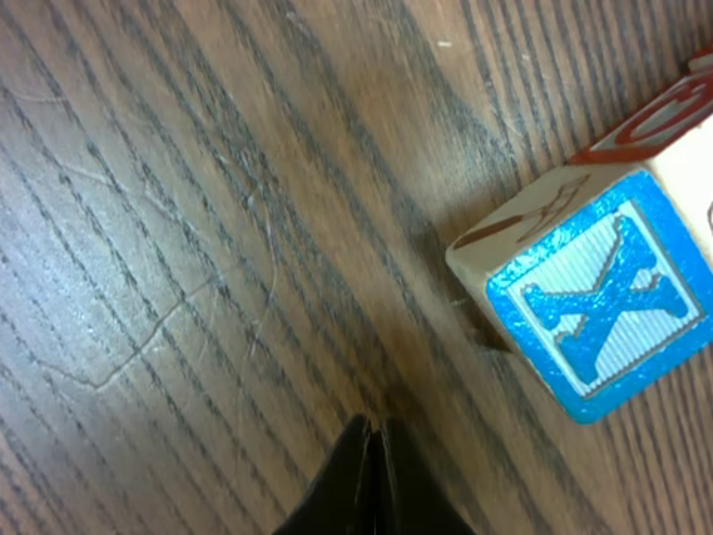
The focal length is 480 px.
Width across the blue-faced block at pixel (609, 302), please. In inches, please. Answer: 1.2 inches
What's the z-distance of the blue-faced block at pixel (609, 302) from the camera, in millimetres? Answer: 72 millimetres
